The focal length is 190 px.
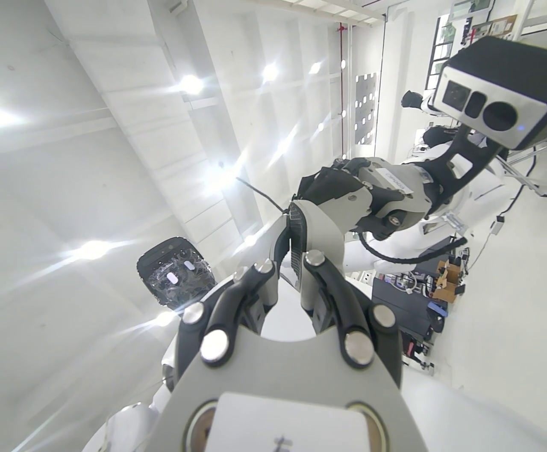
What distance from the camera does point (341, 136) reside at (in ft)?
23.718

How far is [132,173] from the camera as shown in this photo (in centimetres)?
378.3

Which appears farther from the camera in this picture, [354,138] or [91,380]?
[354,138]

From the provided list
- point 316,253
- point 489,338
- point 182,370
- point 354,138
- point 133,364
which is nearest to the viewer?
point 182,370

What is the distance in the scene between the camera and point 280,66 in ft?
16.359

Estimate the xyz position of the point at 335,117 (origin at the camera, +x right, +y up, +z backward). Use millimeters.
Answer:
(1630, 3390, -6829)

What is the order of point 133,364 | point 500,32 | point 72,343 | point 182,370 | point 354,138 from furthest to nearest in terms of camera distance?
point 354,138 > point 133,364 > point 72,343 > point 500,32 > point 182,370

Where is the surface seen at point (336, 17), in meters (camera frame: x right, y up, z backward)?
(1.365, 5.670, -5.589)

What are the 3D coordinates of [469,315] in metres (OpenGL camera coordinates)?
(2.666, -1.552, -2.837)

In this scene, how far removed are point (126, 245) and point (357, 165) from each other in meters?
5.033

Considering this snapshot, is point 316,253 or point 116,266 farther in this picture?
point 116,266

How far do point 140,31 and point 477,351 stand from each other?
6.873 m

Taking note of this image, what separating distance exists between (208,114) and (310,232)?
501.2 cm

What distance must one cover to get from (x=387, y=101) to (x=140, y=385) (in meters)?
9.959

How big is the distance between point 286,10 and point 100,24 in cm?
397.1

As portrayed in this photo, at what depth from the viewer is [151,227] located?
417.4cm

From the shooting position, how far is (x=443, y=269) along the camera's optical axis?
3.941m

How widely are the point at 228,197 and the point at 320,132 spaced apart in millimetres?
3807

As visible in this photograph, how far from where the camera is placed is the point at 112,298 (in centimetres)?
369.8

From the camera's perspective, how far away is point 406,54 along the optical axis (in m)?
5.386

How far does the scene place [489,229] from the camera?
2771 mm

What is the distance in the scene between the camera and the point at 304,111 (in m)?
5.798

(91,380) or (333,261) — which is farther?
(91,380)
